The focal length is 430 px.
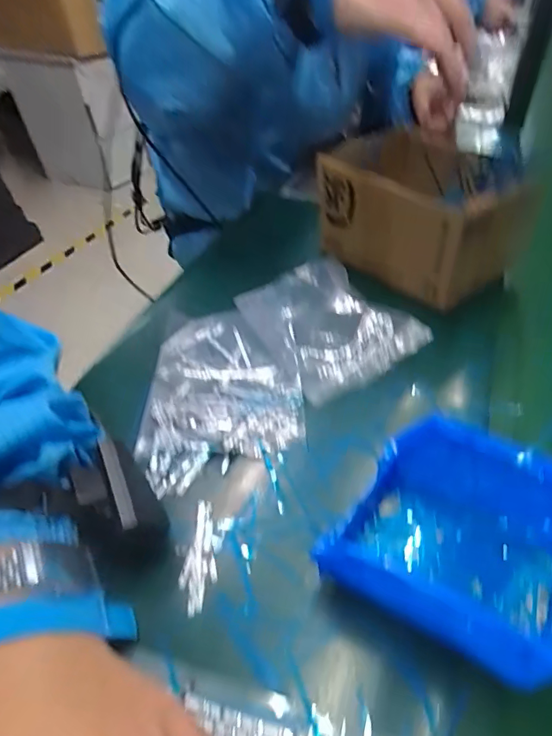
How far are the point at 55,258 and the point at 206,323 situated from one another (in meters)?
2.127

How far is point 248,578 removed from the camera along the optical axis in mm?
256

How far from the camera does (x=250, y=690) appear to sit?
20.1cm

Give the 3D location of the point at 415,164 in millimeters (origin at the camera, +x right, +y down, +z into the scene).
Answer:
(181, -240, 587)

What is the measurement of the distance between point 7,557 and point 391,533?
0.208 m

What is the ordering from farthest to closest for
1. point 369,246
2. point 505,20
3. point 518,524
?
point 505,20
point 369,246
point 518,524

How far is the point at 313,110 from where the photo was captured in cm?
84.7

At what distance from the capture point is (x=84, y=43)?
95.45 inches

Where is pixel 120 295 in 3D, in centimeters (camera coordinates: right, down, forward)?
(-71.3, -28.8, 236.5)

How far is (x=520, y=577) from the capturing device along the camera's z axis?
214 mm

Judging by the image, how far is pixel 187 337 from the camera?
465 mm

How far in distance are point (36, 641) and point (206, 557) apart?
100 millimetres

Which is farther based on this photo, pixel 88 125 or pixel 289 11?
pixel 88 125

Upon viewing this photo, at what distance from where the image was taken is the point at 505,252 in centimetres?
49.7

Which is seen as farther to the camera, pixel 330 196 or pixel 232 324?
pixel 330 196

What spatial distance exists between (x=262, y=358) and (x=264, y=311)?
84mm

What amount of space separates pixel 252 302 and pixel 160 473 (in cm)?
23.9

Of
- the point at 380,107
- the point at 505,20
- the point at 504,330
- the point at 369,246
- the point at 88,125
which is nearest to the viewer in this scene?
the point at 504,330

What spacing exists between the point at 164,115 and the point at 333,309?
0.986ft

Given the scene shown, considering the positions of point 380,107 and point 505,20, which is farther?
point 505,20

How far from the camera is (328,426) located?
35.0cm

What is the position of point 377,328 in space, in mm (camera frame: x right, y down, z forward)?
(97, -30, 405)

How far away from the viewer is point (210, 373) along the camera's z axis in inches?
16.34
